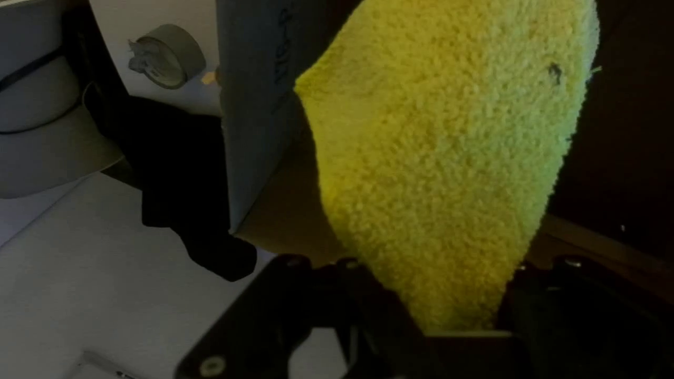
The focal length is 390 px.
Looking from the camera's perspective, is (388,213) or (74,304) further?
(74,304)

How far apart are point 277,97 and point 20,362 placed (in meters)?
1.140

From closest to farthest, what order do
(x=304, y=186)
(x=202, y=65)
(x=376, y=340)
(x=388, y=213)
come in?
(x=376, y=340), (x=388, y=213), (x=304, y=186), (x=202, y=65)

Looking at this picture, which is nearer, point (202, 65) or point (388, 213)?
point (388, 213)

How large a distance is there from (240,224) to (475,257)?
34.9 centimetres

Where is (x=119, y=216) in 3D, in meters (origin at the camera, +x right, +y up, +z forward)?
(-0.724, -0.090, 1.293)

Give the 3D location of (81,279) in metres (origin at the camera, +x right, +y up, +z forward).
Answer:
(-0.760, -0.267, 1.156)

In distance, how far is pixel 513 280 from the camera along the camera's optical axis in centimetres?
11.7

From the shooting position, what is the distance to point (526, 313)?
0.307ft

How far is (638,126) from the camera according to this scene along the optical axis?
0.449 metres

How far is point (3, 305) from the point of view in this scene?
1.091 meters

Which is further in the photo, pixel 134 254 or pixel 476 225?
pixel 134 254

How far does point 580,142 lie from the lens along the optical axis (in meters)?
0.488

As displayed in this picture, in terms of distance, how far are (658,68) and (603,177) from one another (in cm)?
14.8

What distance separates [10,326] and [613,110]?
1.442 meters

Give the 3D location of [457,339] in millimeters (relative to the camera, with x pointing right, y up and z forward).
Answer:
(29, -36, 94)

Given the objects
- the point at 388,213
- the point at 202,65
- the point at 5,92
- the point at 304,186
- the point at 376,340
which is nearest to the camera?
the point at 376,340

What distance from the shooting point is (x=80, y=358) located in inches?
41.00

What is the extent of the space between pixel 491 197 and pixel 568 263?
36 mm

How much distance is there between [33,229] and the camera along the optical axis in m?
1.218

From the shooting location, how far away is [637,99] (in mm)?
432

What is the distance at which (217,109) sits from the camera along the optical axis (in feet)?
2.304

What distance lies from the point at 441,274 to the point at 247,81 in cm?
25.1
